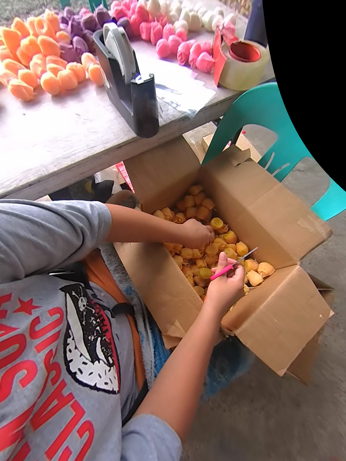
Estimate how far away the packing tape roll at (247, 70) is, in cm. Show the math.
Opposite edges: (222, 53), (269, 53)
Physical span ≈ 12.2 cm
Span in pixels = 269 - 222 = 47 px
Focal length ≈ 160 px
Distance from the camera = focal length × physical span / span in pixels = 160 × 12.2 / 47 = 41.5 cm
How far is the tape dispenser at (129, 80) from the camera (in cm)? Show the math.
Opposite edges: (94, 32), (158, 130)
Physical span ≈ 23.9 cm
Span in pixels = √((158 - 94)² + (130 - 32)²) = 117 px
Distance from the camera = focal length × physical span / span in pixels = 160 × 23.9 / 117 = 32.7 cm
